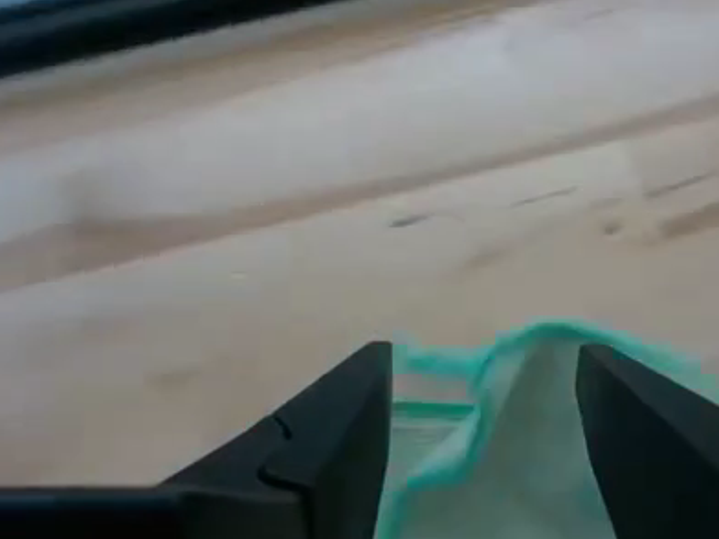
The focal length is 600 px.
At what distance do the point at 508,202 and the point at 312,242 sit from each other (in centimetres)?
7.4

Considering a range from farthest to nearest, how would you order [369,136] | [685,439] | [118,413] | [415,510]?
1. [369,136]
2. [118,413]
3. [415,510]
4. [685,439]

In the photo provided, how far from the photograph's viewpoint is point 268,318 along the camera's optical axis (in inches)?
8.36

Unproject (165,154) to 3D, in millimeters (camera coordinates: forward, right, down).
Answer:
(242, -74, -45)

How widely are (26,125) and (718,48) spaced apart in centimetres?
28.4

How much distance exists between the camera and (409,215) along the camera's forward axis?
219 mm

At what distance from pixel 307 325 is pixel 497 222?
0.254 ft

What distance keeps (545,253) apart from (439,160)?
2.14 inches

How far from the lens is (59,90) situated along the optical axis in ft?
0.853

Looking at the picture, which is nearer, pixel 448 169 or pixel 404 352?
pixel 404 352

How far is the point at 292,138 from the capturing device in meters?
0.238

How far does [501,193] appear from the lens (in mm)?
218

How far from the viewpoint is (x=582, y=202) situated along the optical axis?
0.212 metres

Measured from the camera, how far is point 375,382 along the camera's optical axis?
0.087 metres

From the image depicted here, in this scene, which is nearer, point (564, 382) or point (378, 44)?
point (564, 382)

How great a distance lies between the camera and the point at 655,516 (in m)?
0.073

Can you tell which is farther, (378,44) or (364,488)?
(378,44)

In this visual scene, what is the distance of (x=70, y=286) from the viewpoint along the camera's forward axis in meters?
0.227

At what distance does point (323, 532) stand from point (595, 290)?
16.2cm

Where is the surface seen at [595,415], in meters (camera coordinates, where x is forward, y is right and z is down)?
(0.092, 0.038, 0.024)

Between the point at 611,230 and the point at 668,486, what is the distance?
0.502ft

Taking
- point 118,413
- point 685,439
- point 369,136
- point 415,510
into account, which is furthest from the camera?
point 369,136

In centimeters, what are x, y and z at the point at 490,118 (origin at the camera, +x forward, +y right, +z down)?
(23.0, 5.2, -6.0)
